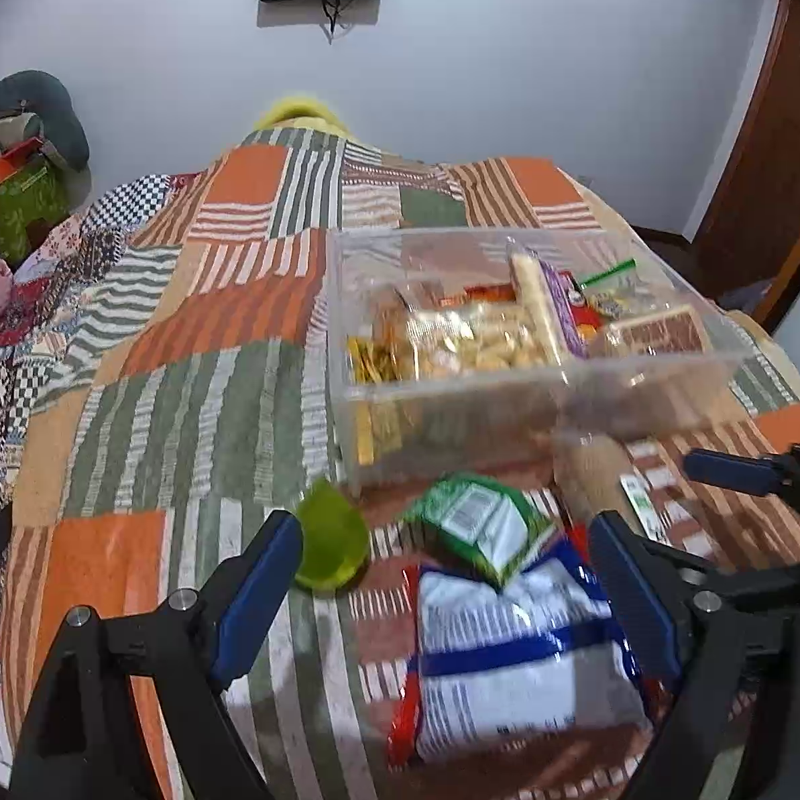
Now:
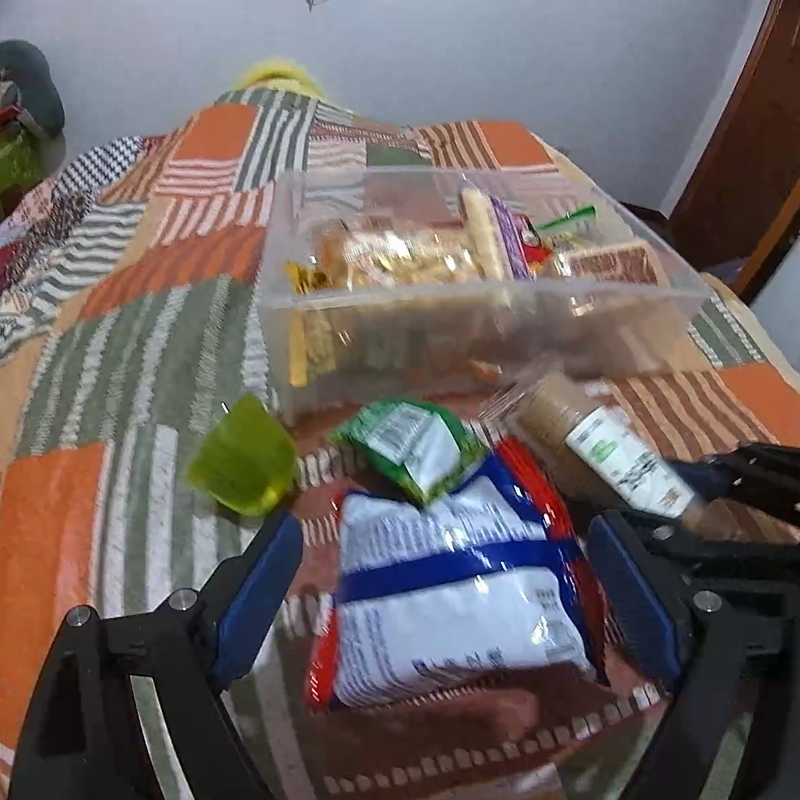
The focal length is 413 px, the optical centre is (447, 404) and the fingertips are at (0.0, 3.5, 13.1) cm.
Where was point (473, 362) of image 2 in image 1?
[529, 433]
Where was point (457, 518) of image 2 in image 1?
[535, 601]
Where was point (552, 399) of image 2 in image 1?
[603, 466]
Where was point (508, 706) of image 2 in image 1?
[572, 754]
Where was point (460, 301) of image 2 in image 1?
[522, 383]
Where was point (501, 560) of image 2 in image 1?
[576, 641]
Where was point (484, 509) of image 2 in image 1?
[555, 588]
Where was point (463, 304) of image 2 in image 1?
[524, 384]
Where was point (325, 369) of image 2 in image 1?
[391, 448]
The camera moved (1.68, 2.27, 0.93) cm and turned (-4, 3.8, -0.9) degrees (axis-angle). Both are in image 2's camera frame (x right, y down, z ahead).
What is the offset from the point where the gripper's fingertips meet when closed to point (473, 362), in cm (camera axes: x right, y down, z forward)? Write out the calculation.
Same point in image 1: (529, 433)
Lens distortion: small
With the camera's turn undone = (529, 433) rotated by (4, -3.8, 0.9) degrees = (500, 405)
Shift in y = 405 - 362 = 43 px
Pixels from centre = 405 - 404 = 1 px
Depth = (focal length * move down - pixels from centre * move ahead) / shift = (413 * 2.27 - 1 * 0.93) / 43 = (937.51 - 0.93) / 43 = 936.58 / 43 = 21.8 cm
Right of the camera = (x - centre x) * depth / focal length = (473 - 447) * 21.8 / 413 = 1.4 cm
Down from the camera = (y - centre y) * depth / focal length = (362 - 404) * 21.8 / 413 = -2.2 cm
From the fingertips = (right, down, depth) - fingertips = (1.4, -2.2, 21.8) - (0.0, 3.5, 13.1) = (1.4, -5.7, 8.7) cm
Between the fingers? no
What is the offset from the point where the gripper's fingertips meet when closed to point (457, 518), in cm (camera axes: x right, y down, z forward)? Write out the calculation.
Same point in image 1: (535, 601)
Lens distortion: too large to triangulate
Estimated depth ≈ 12.0 cm
Right of the camera = (x - centre x) * depth / focal length = (457 - 447) * 12.0 / 413 = 0.3 cm
Down from the camera = (y - centre y) * depth / focal length = (518 - 404) * 12.0 / 413 = 3.3 cm
From the fingertips = (right, down, depth) - fingertips = (0.3, 3.3, 12.0) - (0.0, 3.5, 13.1) = (0.3, -0.2, -1.1) cm
Between the fingers? yes
